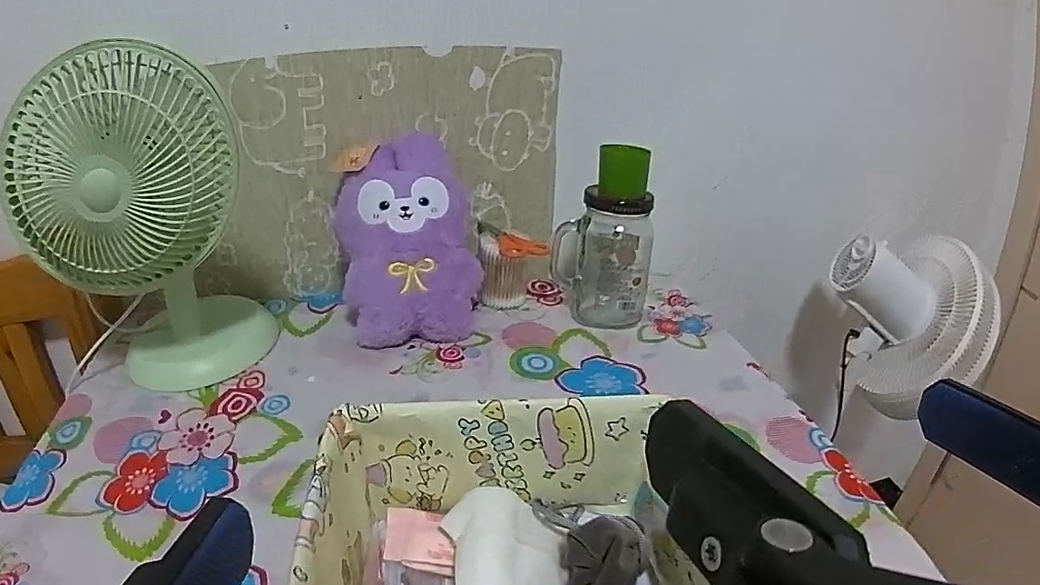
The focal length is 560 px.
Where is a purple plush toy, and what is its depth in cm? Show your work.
Location: (401, 214)
Edges: (344, 251), (466, 232)
Size in the image = √((466 − 344)² + (251 − 232)²) = 123 px
Real size ≈ 12.1 cm
Distance from the camera = focal length × real size ÷ size in the image = 560 × 12.1 ÷ 123 = 55.1 cm
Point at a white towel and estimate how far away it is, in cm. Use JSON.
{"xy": [507, 555], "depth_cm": 26.7}
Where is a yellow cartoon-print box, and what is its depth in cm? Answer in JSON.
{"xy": [563, 448], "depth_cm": 31.0}
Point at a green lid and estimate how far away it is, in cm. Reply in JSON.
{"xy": [623, 165], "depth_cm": 50.0}
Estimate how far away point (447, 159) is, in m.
0.569
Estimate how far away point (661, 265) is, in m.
0.710
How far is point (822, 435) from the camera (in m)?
0.414
